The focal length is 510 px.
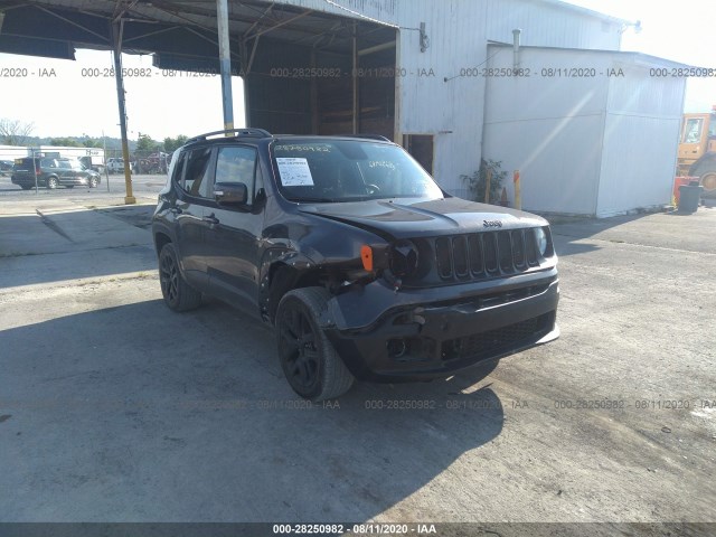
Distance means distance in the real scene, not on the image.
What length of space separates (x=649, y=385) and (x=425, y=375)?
2073 mm

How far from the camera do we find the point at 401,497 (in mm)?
2668

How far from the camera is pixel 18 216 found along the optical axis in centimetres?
1559

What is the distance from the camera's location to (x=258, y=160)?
167 inches

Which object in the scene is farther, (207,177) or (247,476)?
(207,177)

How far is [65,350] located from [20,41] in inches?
677

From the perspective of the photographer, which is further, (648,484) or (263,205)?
(263,205)

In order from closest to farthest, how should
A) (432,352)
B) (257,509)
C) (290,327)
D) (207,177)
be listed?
(257,509) → (432,352) → (290,327) → (207,177)

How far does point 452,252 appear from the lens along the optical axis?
3189mm

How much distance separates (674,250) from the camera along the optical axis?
31.1 feet

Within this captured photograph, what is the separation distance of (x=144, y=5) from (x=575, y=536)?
17833 millimetres

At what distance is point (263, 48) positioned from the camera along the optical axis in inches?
800

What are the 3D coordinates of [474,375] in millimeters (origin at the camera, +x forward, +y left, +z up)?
(4105, -945, -863)

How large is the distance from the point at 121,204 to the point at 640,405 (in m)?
19.3

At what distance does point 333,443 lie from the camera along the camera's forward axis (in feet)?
10.4

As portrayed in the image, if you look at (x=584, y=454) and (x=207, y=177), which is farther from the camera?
(x=207, y=177)

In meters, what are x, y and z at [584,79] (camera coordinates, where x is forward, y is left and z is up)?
(14.07, -6.27, 5.22)

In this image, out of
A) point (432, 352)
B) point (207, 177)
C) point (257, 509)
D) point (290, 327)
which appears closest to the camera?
point (257, 509)

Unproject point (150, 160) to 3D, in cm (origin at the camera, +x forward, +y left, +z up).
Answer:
(4753, 1941, 1010)

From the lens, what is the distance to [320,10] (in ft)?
40.1

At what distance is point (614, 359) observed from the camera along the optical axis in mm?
4441

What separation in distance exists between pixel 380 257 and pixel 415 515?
1.40 m

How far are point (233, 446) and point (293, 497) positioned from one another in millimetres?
654
